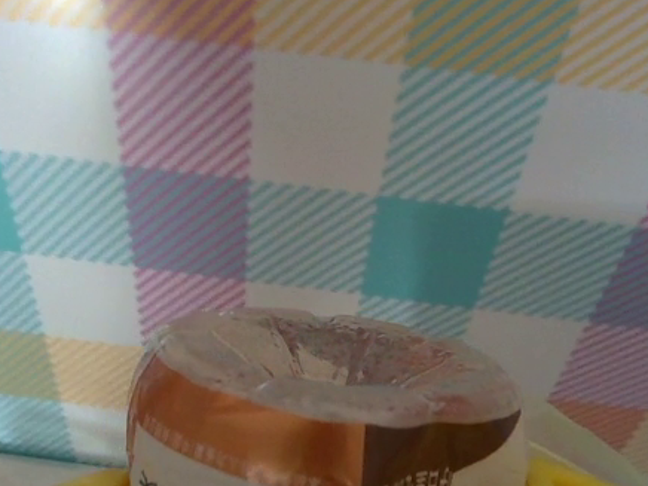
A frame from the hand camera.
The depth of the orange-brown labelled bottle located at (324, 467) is 59mm.
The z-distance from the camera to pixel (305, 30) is 337mm.
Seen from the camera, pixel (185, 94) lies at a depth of 362mm.
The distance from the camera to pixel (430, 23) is 331mm.
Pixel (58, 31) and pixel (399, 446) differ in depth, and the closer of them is pixel (399, 446).
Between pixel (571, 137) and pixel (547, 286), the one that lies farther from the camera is pixel (547, 286).
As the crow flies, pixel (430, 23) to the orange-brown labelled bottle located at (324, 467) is 314mm.
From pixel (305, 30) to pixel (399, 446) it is 310mm.
